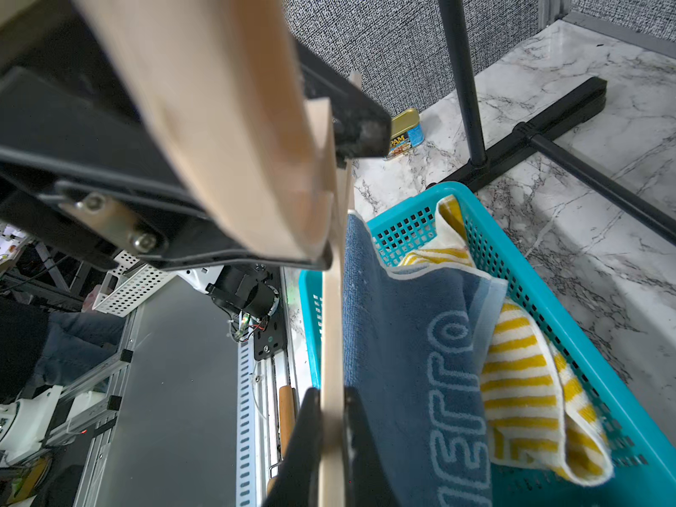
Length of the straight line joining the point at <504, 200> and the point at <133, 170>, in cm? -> It's about 49.1cm.
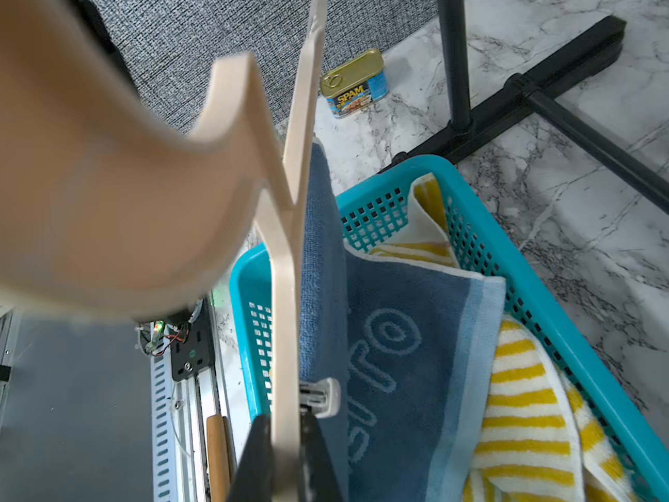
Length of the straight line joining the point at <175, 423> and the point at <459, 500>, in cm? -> It's about 35.9cm.
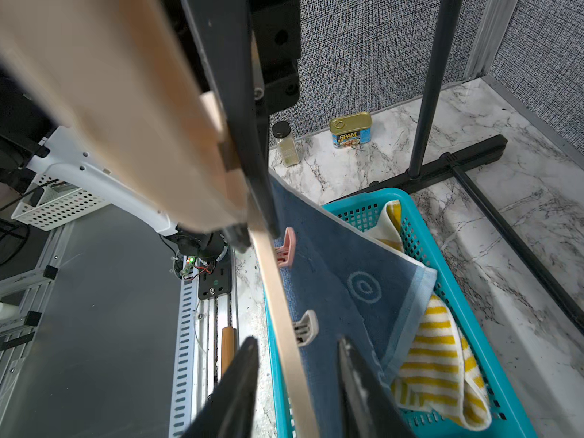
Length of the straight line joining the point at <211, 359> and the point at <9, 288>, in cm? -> It's about 63.1cm.
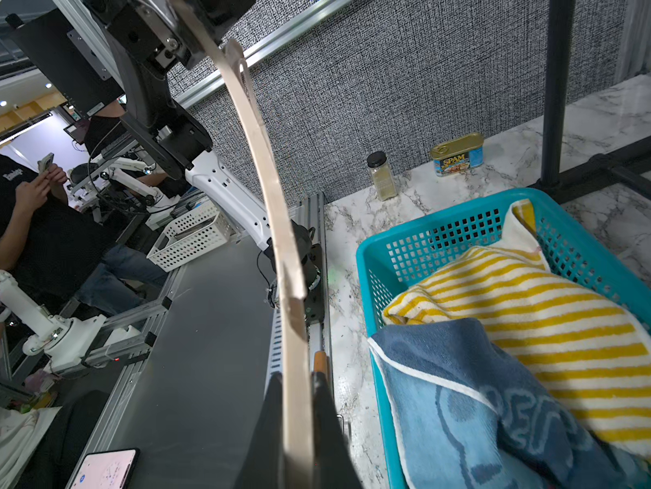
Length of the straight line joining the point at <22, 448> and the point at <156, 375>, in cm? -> It's about 47.8cm.
